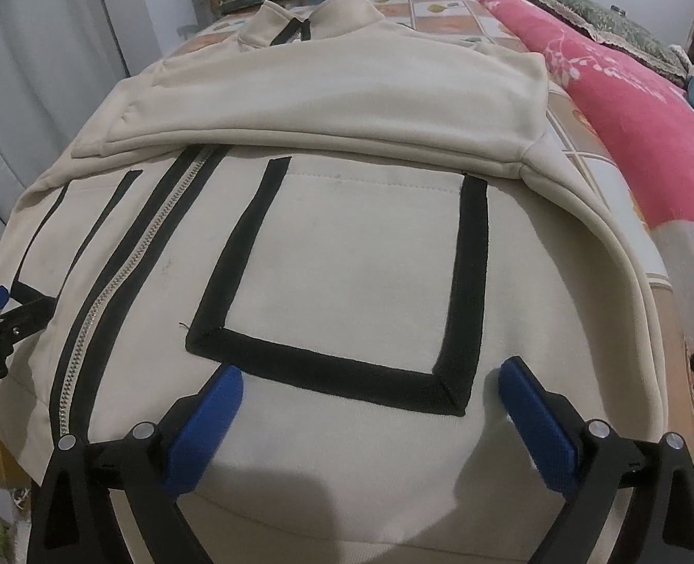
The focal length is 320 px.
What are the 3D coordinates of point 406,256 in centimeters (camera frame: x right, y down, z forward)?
(2.6, -1.1, 13.7)

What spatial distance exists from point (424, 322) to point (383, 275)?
0.027 m

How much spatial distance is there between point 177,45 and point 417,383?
2.112m

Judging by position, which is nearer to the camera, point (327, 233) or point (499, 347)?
point (499, 347)

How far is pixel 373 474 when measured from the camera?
0.094 m

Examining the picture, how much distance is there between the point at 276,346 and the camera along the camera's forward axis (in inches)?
4.74

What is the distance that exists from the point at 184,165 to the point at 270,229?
10.0cm

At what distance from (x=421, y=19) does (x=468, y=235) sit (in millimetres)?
437

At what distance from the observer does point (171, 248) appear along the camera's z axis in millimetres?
151

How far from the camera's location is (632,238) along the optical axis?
117 millimetres

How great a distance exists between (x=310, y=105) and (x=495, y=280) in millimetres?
152

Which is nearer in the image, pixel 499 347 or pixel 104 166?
pixel 499 347

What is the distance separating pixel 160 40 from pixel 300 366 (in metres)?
1.966

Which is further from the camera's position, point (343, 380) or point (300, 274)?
point (300, 274)

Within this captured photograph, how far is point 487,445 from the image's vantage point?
0.309ft

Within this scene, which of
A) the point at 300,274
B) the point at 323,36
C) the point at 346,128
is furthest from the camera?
the point at 323,36

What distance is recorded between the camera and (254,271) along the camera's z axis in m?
0.140

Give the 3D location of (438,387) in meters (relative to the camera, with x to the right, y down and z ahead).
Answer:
(0.032, 0.038, 0.107)

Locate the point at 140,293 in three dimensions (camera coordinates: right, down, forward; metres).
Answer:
(-0.105, 0.006, 0.137)

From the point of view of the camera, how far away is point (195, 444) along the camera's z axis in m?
0.073

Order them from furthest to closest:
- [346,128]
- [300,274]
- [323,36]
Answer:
[323,36] > [346,128] > [300,274]

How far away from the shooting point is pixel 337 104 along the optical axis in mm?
175

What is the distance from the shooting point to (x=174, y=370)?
117 mm
